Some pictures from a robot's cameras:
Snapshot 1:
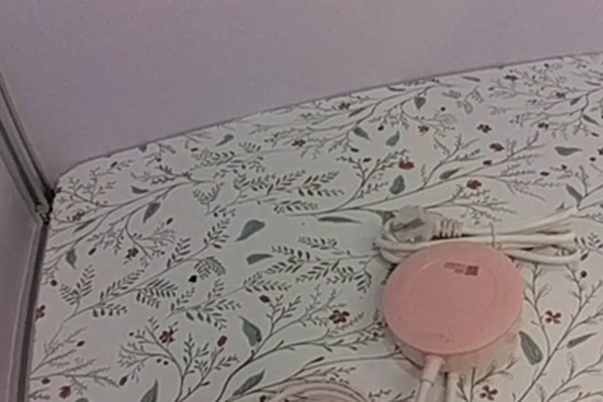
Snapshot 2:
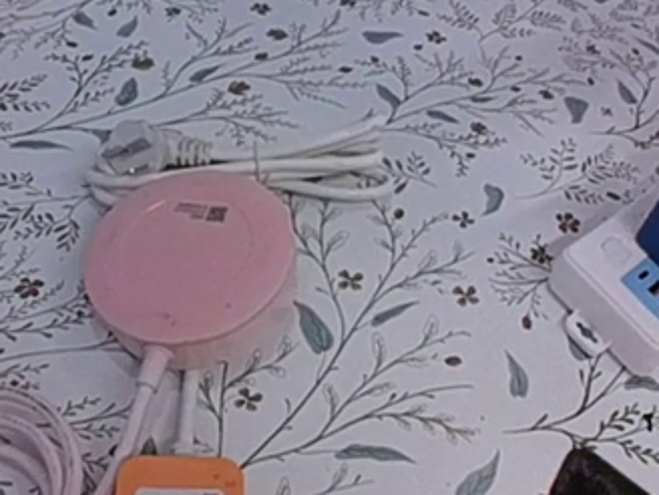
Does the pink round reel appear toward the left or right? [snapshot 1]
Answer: right
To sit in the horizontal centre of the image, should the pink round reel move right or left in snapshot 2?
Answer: right
